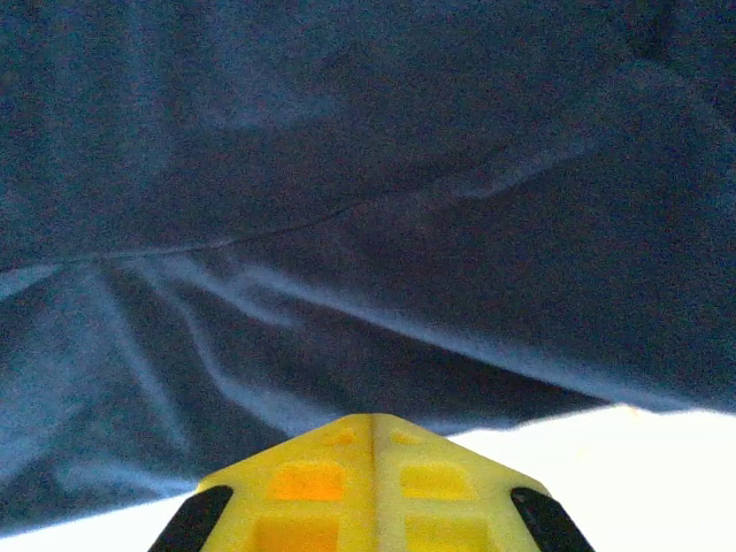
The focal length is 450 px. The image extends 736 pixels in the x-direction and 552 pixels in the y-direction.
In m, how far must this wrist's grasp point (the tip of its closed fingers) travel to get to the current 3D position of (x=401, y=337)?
0.048

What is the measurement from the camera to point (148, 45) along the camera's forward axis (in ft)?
0.425

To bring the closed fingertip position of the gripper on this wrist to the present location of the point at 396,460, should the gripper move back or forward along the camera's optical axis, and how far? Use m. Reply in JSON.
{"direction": "back", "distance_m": 0.022}

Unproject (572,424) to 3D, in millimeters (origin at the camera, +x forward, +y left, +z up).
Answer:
(144, -66, -48)

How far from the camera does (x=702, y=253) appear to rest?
0.117m

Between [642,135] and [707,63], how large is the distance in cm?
2.1

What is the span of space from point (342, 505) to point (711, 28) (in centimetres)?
13.5

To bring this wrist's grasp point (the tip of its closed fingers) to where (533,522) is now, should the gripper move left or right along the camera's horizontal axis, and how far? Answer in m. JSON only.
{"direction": "right", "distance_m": 0.020}

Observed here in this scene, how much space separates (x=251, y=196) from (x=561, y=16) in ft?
0.317

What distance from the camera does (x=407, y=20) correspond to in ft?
0.387

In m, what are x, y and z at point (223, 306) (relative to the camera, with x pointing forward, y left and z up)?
(0.145, 0.046, -0.010)

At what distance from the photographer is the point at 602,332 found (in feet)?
0.400

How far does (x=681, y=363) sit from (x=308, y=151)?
0.382 feet

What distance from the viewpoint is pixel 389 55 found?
12.1 centimetres

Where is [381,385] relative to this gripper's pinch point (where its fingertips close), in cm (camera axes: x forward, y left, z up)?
(4.9, -0.4, -0.1)

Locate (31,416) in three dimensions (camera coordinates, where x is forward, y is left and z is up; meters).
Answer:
(0.173, 0.129, -0.055)

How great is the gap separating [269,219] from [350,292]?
0.033 metres

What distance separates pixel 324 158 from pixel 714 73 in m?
0.101

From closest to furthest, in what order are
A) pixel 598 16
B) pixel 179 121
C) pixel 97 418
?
pixel 598 16 < pixel 179 121 < pixel 97 418

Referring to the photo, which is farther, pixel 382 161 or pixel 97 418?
pixel 97 418

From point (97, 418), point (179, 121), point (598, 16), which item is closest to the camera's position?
point (598, 16)

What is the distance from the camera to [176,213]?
0.140 metres

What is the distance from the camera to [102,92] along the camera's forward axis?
0.436 feet

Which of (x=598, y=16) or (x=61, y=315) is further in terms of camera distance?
(x=61, y=315)

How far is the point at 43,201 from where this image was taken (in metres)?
0.145

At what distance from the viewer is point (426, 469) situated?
0.072 m
